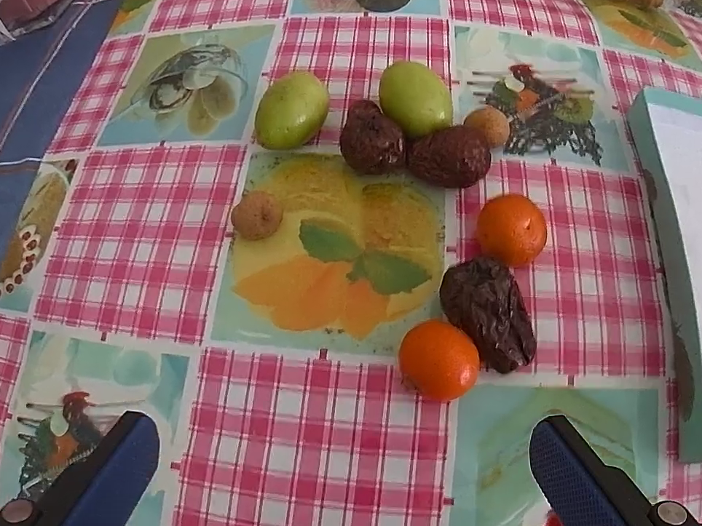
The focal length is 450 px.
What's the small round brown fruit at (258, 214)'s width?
2.6 centimetres
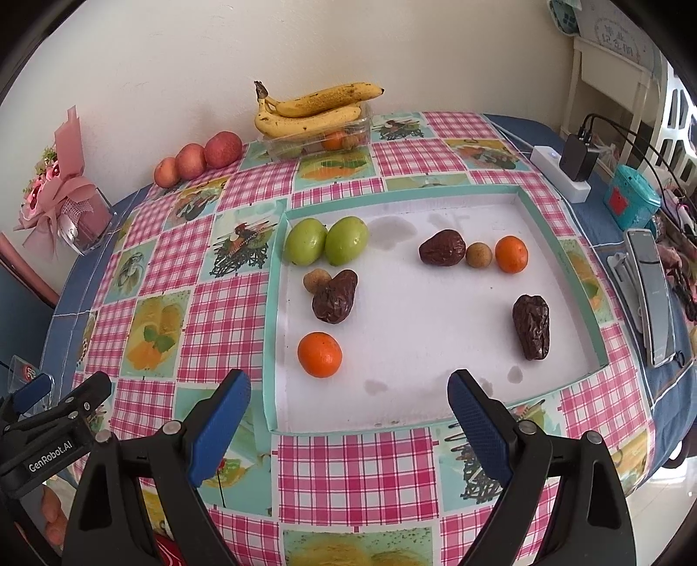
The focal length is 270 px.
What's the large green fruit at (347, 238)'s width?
4.9 centimetres
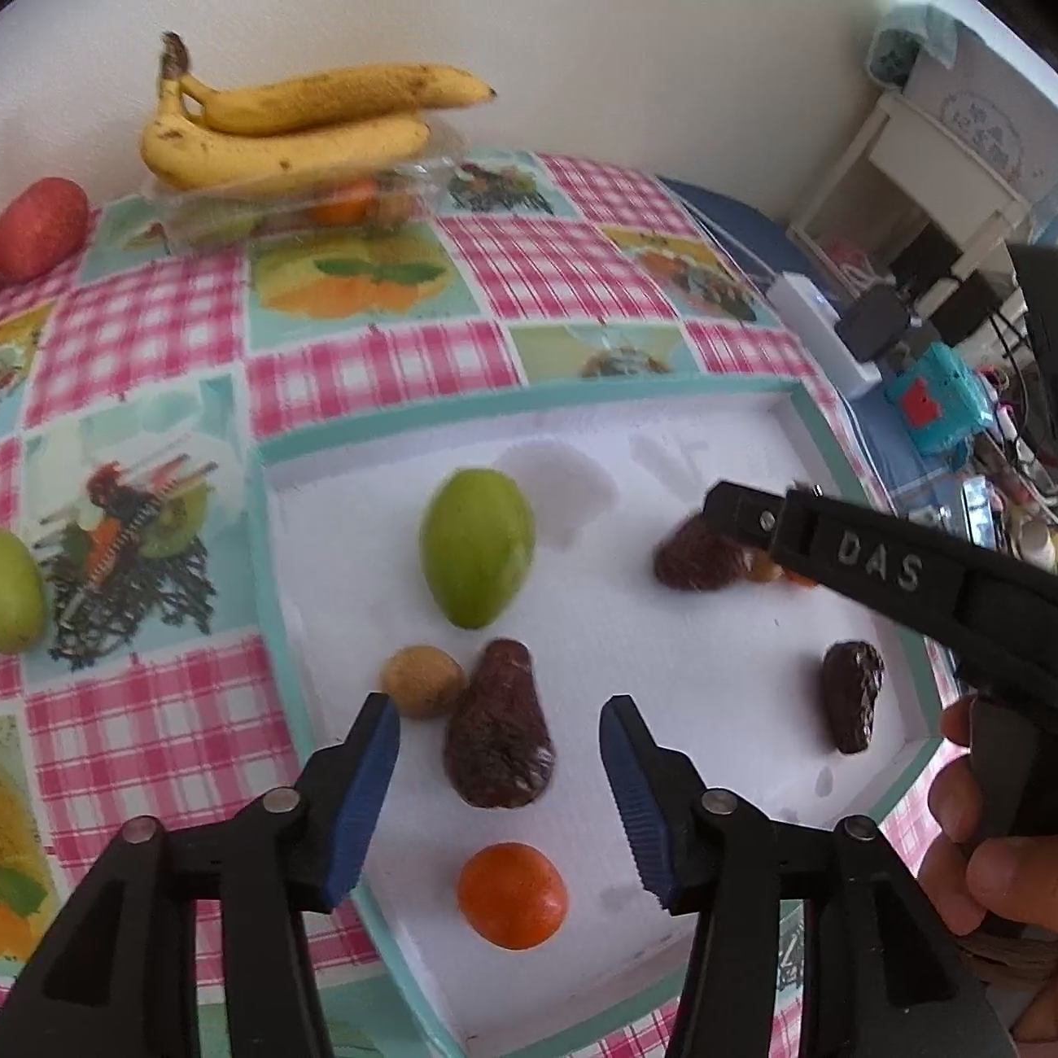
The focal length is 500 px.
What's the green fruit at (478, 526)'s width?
3.6 centimetres
